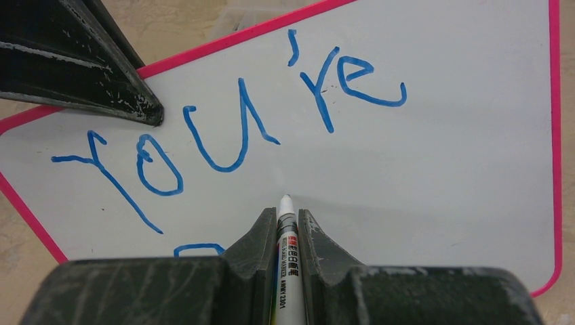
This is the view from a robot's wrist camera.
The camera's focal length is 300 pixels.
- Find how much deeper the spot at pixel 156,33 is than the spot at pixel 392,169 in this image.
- by 14.5 inches
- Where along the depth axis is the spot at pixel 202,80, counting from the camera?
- The camera is 6.4 inches from the spot at pixel 202,80.
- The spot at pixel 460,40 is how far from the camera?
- Its depth is about 6.7 inches.
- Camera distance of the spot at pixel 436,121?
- Estimated at 7.4 inches.
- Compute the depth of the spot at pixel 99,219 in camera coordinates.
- Roughly 7.0 inches.
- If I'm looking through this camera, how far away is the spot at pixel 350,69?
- 6.7 inches from the camera.
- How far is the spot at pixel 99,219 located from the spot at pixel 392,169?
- Roughly 7.4 inches.
